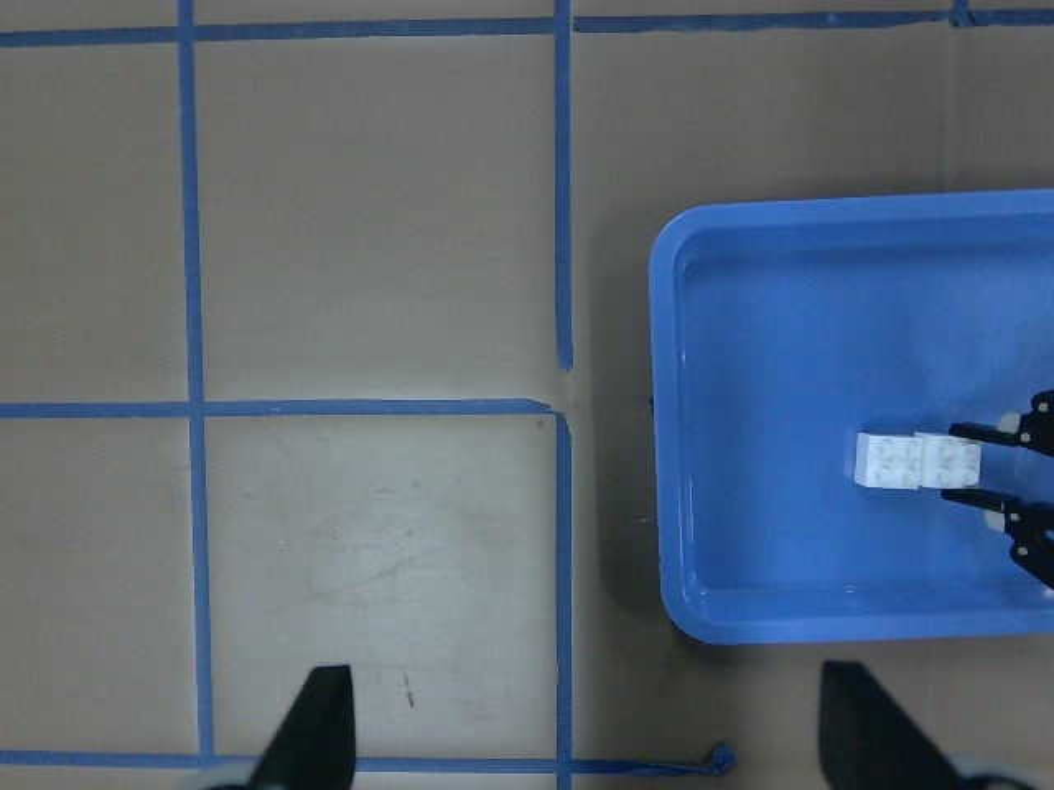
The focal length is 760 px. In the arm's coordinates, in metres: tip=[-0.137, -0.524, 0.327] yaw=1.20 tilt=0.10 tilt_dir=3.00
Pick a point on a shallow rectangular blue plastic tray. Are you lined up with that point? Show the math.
Shallow rectangular blue plastic tray: pixel (814, 321)
Spot straight below the gripper: (567, 479)
Gap right in the picture ~ 0.157 m
Gap up in the picture ~ 0.099 m
Picture right, in the arm's axes = (cos(yaw), sin(yaw)) = (cos(1.20), sin(1.20)) = (0.362, 0.932)
Picture up, in the arm's axes = (-sin(yaw), cos(yaw)) = (-0.932, 0.362)
Move = gap right * picture right + gap up * picture up = 0.157 * (0.362, 0.932) + 0.099 * (-0.932, 0.362) = (-0.035, 0.182) m
New position = tip + move = (-0.137, -0.524) + (-0.035, 0.182) = (-0.172, -0.342) m
Length of the move = sqrt((-0.035)**2 + 0.182**2) = 0.185 m
Lined up (within 0.02 m)? 0.185 >= 0.02, so no
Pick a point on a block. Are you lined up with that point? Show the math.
Block: pixel (886, 460)
Spot straight below the gripper: (567, 479)
Gap right in the picture ~ 0.194 m
Gap up in the picture ~ 0.011 m
Picture right, in the arm's axes = (cos(yaw), sin(yaw)) = (cos(1.20), sin(1.20)) = (0.362, 0.932)
Picture up, in the arm's axes = (-sin(yaw), cos(yaw)) = (-0.932, 0.362)
Move = gap right * picture right + gap up * picture up = 0.194 * (0.362, 0.932) + 0.011 * (-0.932, 0.362) = (0.060, 0.185) m
New position = tip + move = (-0.137, -0.524) + (0.060, 0.185) = (-0.077, -0.339) m
Length of the move = sqrt(0.060**2 + 0.185**2) = 0.194 m
Lined up (within 0.02 m)? 0.194 >= 0.02, so no
